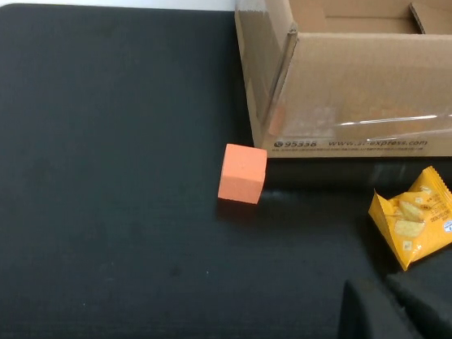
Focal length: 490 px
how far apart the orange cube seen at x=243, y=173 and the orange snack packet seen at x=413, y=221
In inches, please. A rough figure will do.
6 in

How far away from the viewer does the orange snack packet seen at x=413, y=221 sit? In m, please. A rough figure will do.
0.42 m

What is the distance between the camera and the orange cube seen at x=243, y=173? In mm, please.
422 mm

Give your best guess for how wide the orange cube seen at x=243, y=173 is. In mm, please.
37 mm

